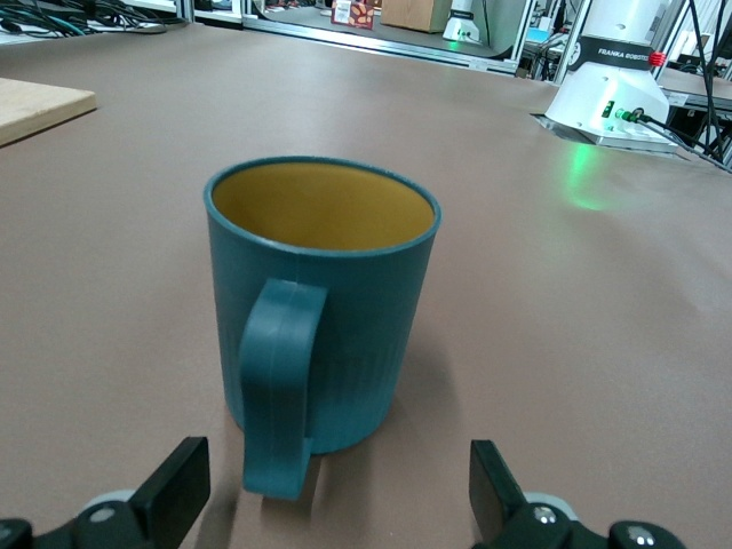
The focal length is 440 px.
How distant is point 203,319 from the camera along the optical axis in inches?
9.19

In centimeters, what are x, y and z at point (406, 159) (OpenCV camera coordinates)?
(4.3, -14.0, 51.9)

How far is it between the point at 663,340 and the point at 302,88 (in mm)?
689

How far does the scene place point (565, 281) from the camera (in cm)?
32.3

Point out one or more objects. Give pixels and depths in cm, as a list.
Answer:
- cup (326, 309): 13.0 cm

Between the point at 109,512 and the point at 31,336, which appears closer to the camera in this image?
the point at 109,512

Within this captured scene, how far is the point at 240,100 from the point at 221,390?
55.6 centimetres

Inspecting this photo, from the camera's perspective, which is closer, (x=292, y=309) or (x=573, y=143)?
(x=292, y=309)

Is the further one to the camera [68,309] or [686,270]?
[686,270]

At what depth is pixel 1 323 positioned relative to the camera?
211 mm

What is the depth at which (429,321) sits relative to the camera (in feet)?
0.853

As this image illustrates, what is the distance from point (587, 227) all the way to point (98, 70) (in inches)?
28.33

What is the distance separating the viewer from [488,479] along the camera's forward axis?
12.4 cm

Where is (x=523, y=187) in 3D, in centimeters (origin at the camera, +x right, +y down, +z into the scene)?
(17.1, -10.3, 49.1)

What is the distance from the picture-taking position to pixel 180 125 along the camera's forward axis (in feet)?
1.661

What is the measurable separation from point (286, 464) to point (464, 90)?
1035 mm

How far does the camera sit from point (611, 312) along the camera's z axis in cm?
29.5

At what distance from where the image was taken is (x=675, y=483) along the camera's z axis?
188mm
